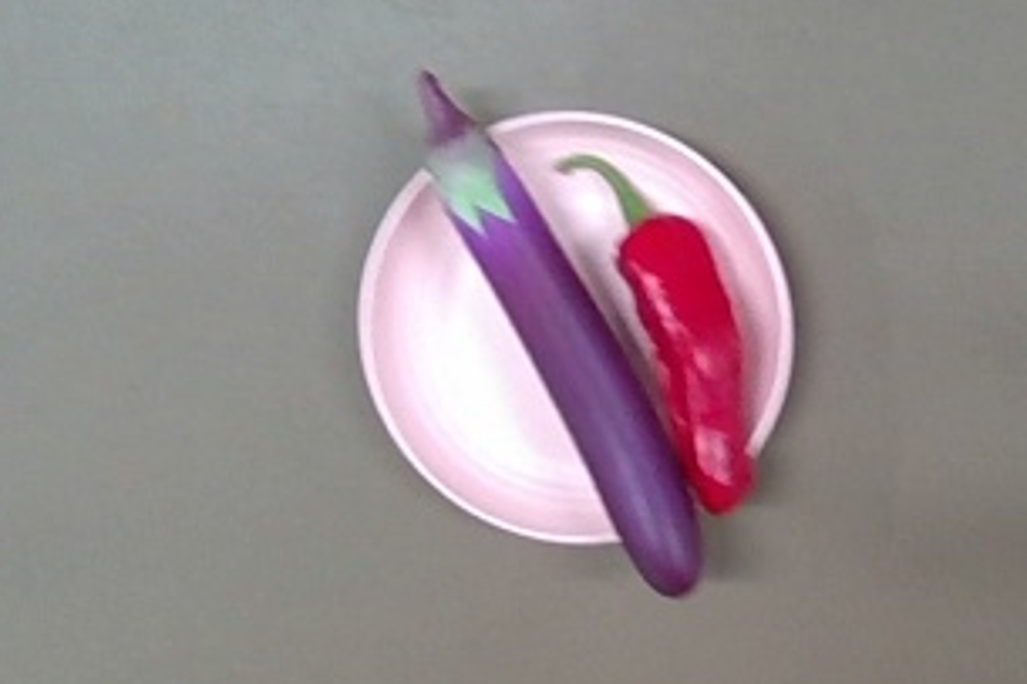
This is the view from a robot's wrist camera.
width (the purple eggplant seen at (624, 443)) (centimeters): 4
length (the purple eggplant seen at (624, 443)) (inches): 10
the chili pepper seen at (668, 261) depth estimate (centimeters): 57
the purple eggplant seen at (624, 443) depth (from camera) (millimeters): 579
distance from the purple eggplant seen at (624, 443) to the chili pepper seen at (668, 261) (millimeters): 82
